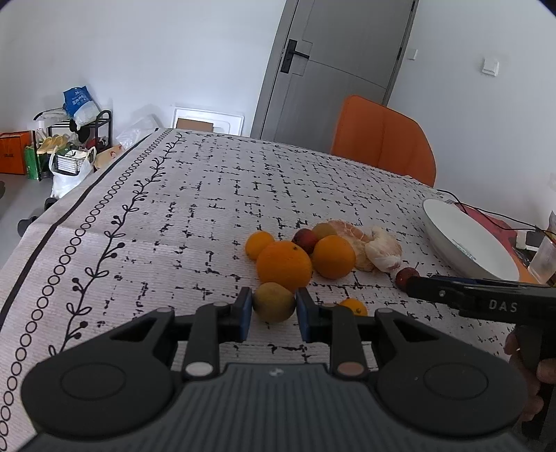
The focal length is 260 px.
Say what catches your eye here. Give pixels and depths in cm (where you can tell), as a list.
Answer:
- tiny orange (353, 306)
- table (209, 195): 27.3 cm

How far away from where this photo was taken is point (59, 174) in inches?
43.89

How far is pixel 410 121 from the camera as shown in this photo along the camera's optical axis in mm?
828

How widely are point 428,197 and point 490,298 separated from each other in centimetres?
44.4

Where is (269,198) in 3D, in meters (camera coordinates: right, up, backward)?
(-0.008, 0.040, -0.301)

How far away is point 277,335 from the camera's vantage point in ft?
0.532

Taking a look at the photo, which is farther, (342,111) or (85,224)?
(342,111)

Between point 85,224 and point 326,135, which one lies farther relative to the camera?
point 326,135

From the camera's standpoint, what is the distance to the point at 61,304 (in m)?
0.124

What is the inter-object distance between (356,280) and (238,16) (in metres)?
1.675

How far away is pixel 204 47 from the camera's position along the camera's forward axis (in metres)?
1.253

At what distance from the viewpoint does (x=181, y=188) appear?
0.277 metres

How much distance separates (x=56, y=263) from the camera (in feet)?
0.480

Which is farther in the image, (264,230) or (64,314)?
(264,230)

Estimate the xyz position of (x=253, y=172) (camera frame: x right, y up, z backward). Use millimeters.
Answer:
(-32, 84, -358)

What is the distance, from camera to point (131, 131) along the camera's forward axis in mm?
1305

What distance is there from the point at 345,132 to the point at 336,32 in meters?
1.157

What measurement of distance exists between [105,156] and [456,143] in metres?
1.972
